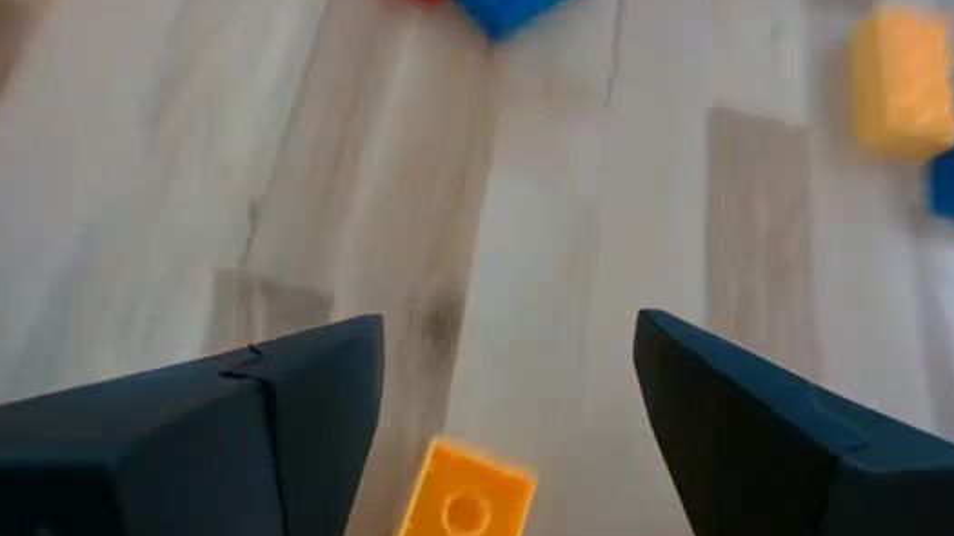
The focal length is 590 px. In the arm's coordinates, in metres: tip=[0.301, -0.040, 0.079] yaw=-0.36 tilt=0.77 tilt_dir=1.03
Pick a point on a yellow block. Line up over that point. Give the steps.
Yellow block: pixel (460, 500)
Spot straight below the gripper: (445, 401)
Offset right in the image: about 0.001 m
Offset up in the image: about -0.029 m
Image right, in the arm's axes = (cos(yaw), sin(yaw)) = (cos(-0.36), sin(-0.36)) = (0.936, -0.352)
Image up, in the arm's axes = (-sin(yaw), cos(yaw)) = (0.352, 0.936)
Move = offset right * image right + offset up * image up = 0.001 * (0.936, -0.352) + (-0.029) * (0.352, 0.936) = (-0.009, -0.027) m
Goal = tip + move = (0.301, -0.040) + (-0.009, -0.027) = (0.292, -0.067) m
Distance to move = sqrt((-0.009)^2 + (-0.027)^2) = 0.028 m
Lined up to begin with (within 0.02 m)? 0.028 >= 0.02, so no
